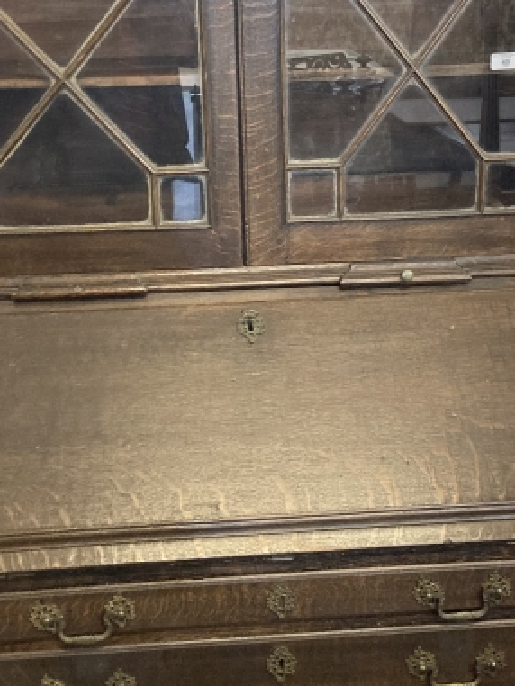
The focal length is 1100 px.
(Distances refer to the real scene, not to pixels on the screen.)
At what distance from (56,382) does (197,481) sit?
24 cm

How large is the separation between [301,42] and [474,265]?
0.41 meters

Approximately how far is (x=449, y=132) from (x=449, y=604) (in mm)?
650

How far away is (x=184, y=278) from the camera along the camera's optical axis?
1560 millimetres

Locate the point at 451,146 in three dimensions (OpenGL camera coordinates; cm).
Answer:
(28, 28, -155)

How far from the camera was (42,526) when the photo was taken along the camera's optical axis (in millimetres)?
1446

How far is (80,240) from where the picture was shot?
1547 mm

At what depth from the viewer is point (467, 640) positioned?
1518 millimetres

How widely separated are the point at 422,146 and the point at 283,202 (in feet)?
0.70

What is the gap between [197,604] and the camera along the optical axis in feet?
4.82

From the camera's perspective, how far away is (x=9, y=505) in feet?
4.78

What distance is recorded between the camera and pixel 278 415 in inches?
60.3

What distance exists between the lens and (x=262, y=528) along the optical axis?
1462 mm

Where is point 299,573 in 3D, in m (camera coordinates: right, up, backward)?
(0.06, -0.30, -1.47)

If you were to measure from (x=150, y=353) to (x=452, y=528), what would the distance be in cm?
48

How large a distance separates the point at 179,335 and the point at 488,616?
57cm

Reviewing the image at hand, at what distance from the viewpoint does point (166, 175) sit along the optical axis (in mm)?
1524

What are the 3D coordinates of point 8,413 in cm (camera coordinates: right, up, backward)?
(-34, -10, -151)
